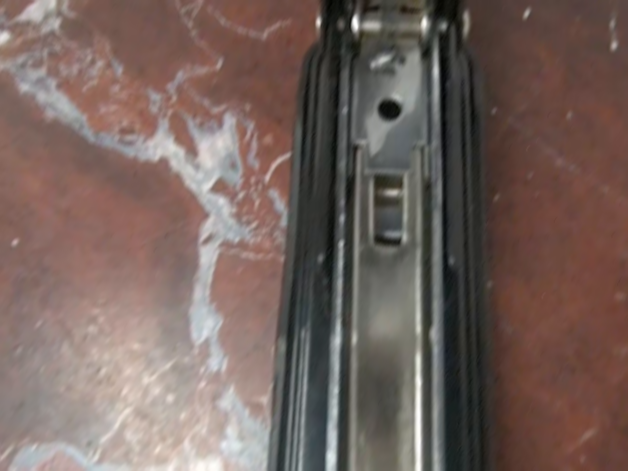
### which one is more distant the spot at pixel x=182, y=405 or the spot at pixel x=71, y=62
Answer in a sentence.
That's the spot at pixel x=71, y=62.

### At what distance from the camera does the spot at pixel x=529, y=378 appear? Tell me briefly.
Close to 4.4 inches.

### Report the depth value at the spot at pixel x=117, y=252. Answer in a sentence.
It's roughly 5.2 inches from the lens.

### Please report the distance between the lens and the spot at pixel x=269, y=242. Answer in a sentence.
That's 5.0 inches.

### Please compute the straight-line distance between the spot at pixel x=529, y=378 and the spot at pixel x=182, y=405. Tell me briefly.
About 2.6 inches apart.

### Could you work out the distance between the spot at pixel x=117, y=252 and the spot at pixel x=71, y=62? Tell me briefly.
Close to 1.7 inches.

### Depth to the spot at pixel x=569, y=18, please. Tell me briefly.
Estimated at 4.9 inches.

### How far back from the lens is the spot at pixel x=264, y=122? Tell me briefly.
About 5.2 inches from the camera.

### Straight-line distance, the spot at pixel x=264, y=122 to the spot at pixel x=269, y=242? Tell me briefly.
About 1.0 inches apart.

